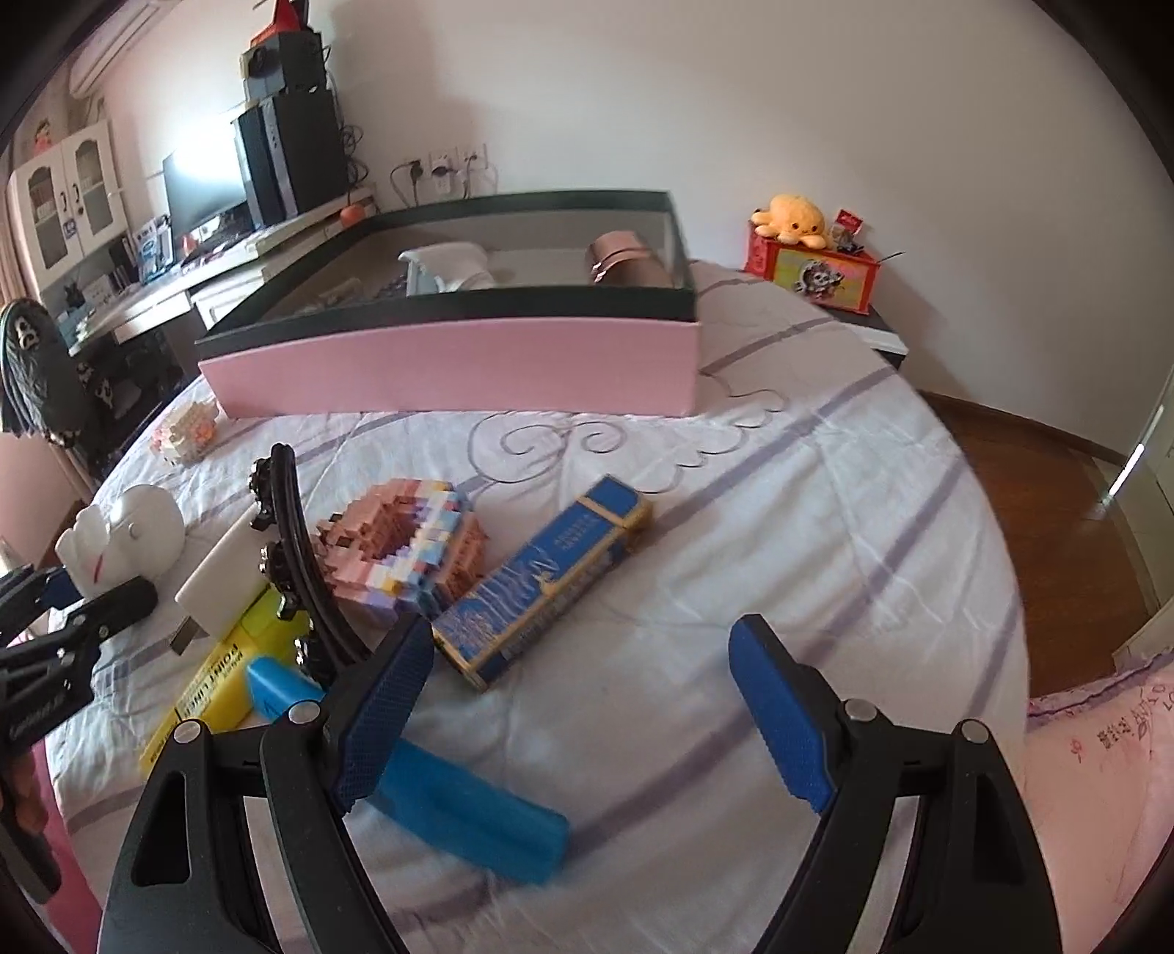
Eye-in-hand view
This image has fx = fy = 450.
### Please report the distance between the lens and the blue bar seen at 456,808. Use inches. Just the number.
3.1

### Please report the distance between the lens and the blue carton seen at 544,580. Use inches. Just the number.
5.0

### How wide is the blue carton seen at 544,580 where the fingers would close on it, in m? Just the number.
0.022

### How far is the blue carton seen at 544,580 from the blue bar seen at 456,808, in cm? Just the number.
6.6

